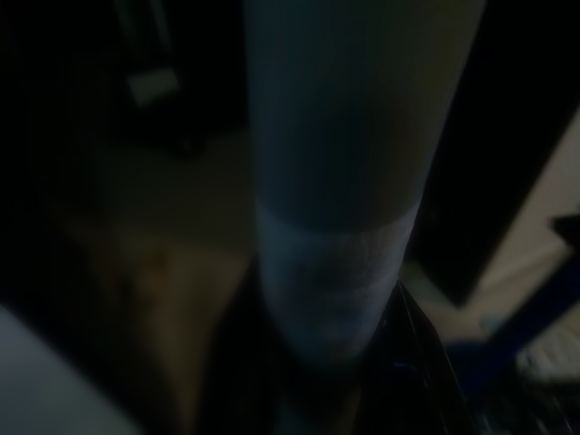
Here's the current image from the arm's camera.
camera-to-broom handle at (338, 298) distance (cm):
6
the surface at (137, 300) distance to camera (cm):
91
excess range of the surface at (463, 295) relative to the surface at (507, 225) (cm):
14
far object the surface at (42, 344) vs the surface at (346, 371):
surface at (42, 344)
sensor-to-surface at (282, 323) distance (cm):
6
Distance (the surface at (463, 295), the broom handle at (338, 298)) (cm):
96
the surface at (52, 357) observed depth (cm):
41
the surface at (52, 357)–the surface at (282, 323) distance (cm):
46
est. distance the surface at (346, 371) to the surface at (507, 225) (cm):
82
